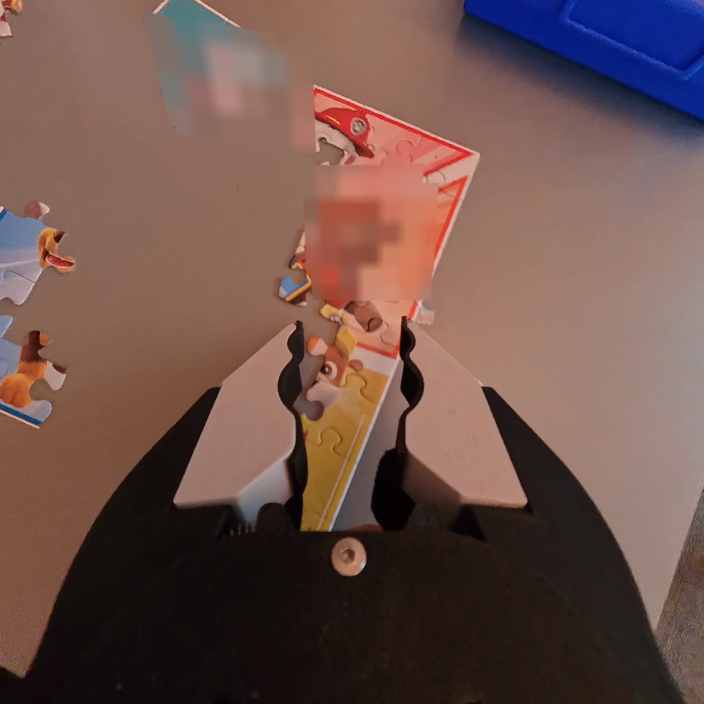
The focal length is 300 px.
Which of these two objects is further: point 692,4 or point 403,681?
point 692,4

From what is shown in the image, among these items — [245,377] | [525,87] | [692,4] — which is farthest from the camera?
[525,87]

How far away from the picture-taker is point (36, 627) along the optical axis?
0.469 ft

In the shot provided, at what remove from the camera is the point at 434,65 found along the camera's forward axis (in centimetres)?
19.0

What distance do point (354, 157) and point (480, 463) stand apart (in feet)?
0.607

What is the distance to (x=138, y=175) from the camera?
0.567 feet

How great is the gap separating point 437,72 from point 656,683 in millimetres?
270

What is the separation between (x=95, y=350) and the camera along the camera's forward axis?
0.525 ft

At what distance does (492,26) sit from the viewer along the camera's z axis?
7.70 inches

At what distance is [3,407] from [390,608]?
0.716 feet

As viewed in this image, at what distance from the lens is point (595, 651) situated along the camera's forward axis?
1.58 inches

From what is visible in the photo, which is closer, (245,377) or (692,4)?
(245,377)

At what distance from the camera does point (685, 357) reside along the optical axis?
0.570 ft

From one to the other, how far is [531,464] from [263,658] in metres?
0.063

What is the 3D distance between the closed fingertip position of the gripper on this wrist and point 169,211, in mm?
127

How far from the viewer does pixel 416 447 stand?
7.3 cm

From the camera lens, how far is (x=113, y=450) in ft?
0.507

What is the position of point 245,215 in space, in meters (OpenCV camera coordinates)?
(-0.062, -0.080, 0.173)

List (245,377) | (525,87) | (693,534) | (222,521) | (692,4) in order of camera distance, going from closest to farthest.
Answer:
(222,521), (245,377), (692,4), (693,534), (525,87)

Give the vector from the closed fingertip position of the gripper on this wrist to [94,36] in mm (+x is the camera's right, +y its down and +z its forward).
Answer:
(-159, -179, 29)

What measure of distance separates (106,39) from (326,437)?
276 mm

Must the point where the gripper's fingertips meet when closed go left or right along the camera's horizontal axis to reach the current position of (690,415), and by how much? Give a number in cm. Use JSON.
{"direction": "right", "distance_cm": 19.4}

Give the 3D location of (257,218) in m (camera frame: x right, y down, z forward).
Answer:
(-0.056, -0.078, 0.173)

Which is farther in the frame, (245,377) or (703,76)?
(703,76)

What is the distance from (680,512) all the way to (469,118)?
26.0 centimetres

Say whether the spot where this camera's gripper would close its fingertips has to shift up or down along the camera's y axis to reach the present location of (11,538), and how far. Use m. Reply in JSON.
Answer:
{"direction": "down", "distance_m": 0.108}

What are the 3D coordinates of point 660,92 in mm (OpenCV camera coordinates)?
(188, -159, 180)
